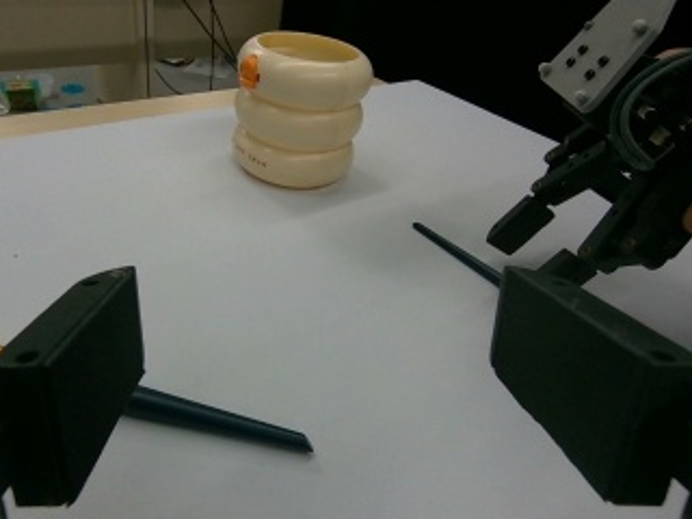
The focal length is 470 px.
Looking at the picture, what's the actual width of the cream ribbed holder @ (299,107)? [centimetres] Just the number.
9.7
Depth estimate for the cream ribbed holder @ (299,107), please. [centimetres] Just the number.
33.0
